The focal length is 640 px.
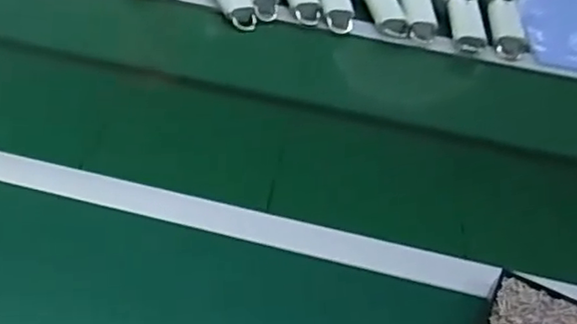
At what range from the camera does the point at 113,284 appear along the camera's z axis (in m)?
0.531

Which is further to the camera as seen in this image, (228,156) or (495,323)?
(228,156)

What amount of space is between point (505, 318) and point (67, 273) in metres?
0.364

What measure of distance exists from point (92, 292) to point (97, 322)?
27 millimetres

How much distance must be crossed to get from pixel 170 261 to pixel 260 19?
1.628ft

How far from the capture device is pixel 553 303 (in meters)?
0.538

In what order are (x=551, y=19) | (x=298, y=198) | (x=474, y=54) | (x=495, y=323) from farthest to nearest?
(x=298, y=198), (x=551, y=19), (x=474, y=54), (x=495, y=323)

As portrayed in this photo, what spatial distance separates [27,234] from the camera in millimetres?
534

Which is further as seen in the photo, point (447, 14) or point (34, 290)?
point (447, 14)

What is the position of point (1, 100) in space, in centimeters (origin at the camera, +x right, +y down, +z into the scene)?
(-57.1, -12.3, 122.3)

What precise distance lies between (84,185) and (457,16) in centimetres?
61.6

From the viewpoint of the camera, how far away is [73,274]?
53.2cm

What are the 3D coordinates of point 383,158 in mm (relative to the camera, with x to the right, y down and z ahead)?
(214, -5, 1530)

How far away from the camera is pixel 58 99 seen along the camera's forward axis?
48.35 inches

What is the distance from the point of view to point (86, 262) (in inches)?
21.09

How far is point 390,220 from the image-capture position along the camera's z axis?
158.8 centimetres

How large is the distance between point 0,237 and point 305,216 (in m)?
1.179

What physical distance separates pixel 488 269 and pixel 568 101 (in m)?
0.732

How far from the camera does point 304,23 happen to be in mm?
931

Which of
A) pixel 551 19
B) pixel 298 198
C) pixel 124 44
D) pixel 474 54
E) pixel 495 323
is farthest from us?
pixel 298 198

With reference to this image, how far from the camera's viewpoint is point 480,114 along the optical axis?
1310 mm

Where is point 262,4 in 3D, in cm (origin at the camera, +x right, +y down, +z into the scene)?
(-4.1, -22.4, 94.0)

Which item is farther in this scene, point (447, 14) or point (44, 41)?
point (44, 41)
